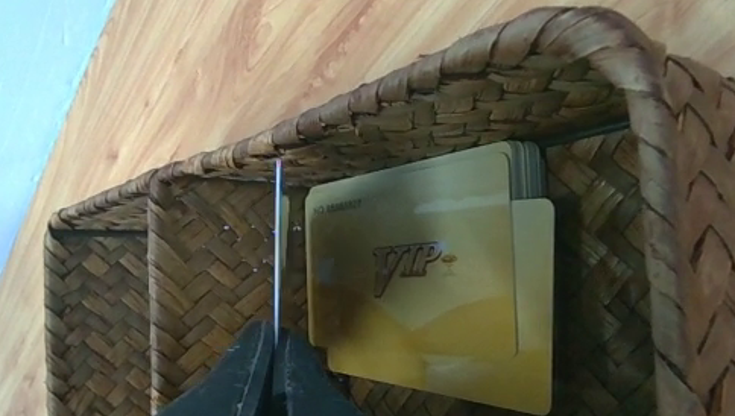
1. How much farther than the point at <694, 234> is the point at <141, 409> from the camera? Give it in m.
around 0.197 m
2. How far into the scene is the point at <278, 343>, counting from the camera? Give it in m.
around 0.134 m
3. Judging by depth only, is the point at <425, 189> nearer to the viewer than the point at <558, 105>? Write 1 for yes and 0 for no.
0
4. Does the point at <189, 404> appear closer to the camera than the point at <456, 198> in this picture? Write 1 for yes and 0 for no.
1
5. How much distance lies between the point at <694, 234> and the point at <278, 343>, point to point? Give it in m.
around 0.079 m
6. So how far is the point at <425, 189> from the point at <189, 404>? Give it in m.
around 0.112 m
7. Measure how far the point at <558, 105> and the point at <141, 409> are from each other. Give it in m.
around 0.235 m
